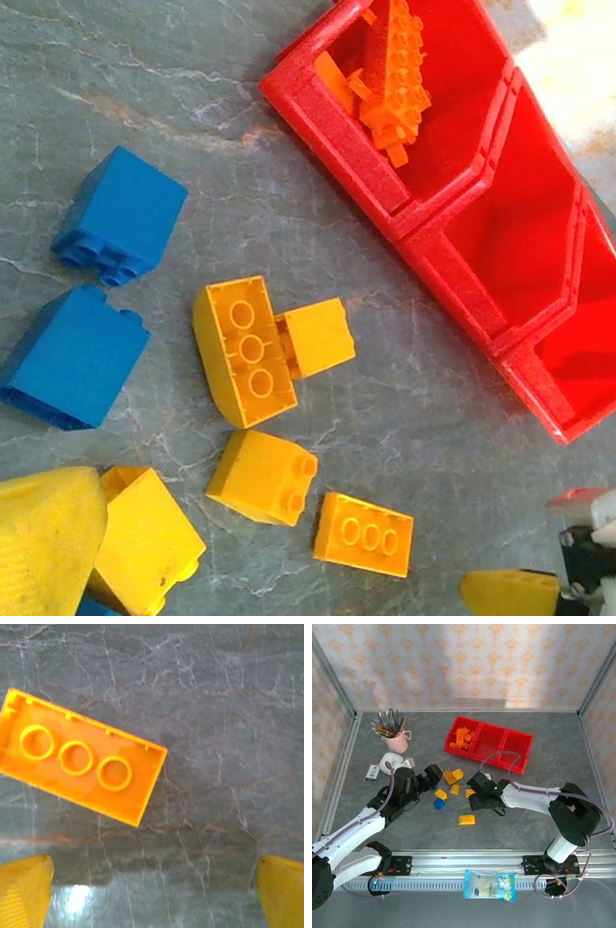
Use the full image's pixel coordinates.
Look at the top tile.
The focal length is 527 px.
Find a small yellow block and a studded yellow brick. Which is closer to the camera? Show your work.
Small yellow block: at (145, 542), depth ≈ 17.8 cm
Studded yellow brick: at (245, 347), depth ≈ 24.3 cm
Depths: 17.8 < 24.3
Closer: small yellow block
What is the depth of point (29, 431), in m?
0.19
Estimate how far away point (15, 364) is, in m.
0.17
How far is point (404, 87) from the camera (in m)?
0.31
